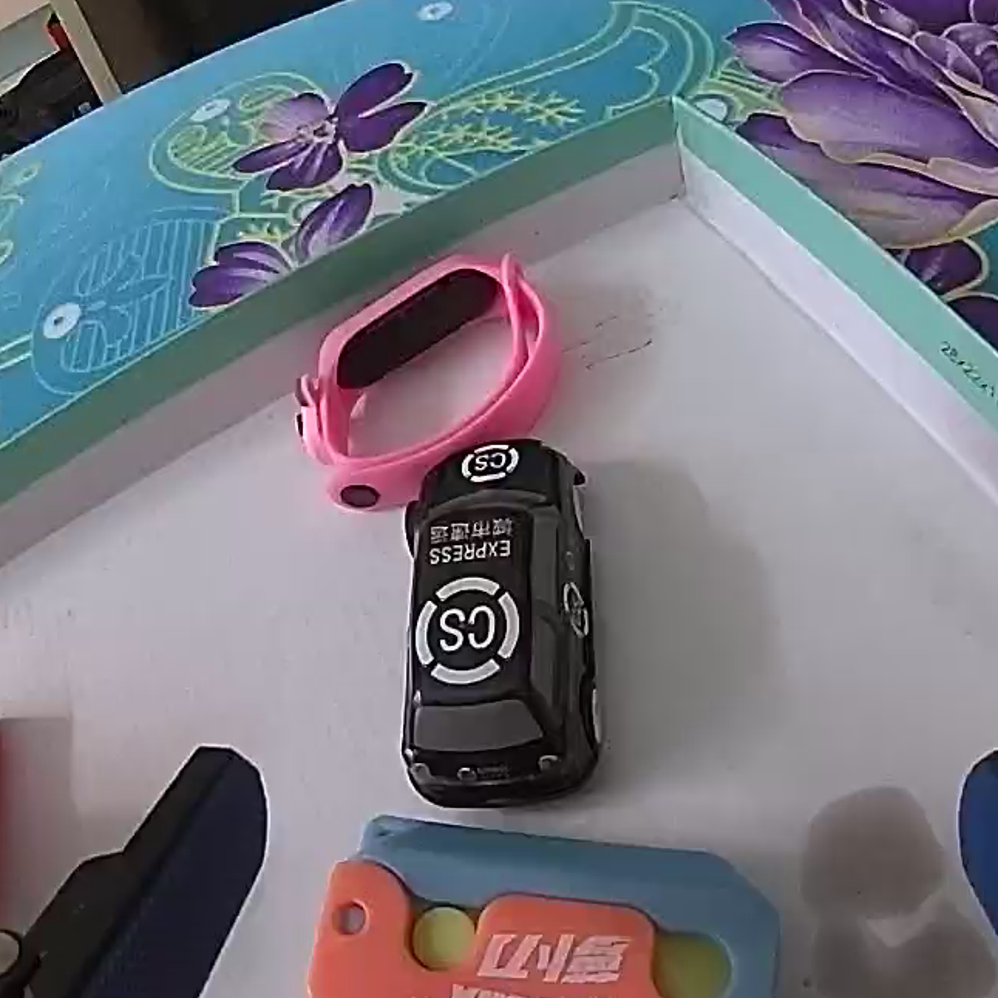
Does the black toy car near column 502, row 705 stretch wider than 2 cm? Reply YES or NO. YES
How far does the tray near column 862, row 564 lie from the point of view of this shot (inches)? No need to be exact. 7 in
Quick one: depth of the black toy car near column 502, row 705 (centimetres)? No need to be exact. 15 cm
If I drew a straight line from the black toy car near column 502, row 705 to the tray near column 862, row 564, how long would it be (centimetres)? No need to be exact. 8 cm
